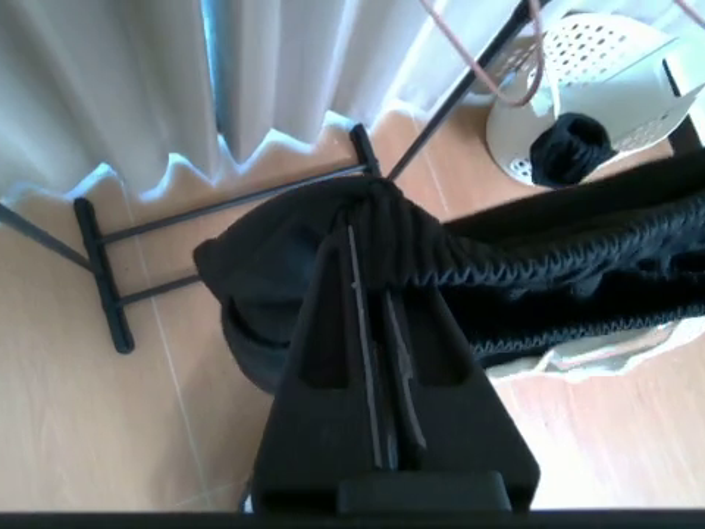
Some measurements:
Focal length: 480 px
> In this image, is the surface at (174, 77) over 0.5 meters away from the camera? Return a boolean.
True
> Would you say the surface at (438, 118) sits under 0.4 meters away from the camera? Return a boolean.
False
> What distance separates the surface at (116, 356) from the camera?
1.154 meters.
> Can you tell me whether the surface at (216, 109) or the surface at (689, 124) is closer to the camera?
The surface at (216, 109).
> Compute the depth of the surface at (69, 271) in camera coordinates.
1.174 meters.
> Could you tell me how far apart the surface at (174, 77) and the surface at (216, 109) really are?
0.135 meters.
